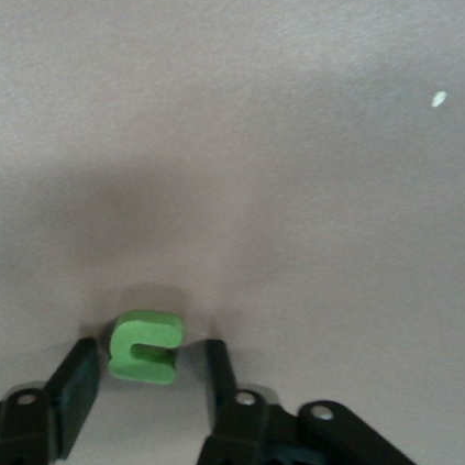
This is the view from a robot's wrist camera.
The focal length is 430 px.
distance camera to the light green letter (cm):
15.2
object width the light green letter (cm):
2.5
